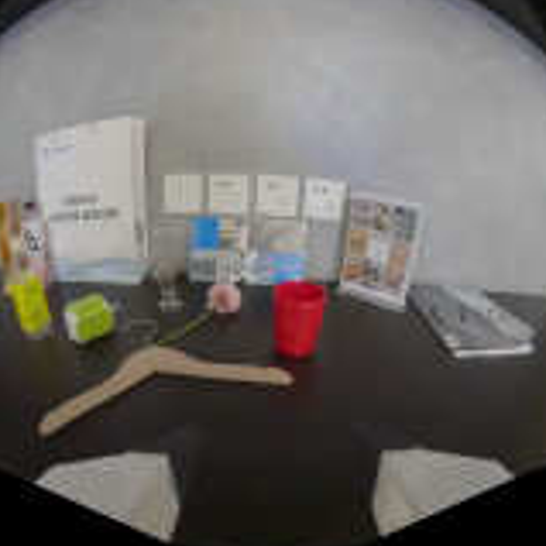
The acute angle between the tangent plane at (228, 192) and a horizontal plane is 89 deg.
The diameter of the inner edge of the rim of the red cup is 6.0 centimetres.
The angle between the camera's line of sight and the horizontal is 21 deg.
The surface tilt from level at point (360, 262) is 86 deg.
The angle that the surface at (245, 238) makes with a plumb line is 17 deg.
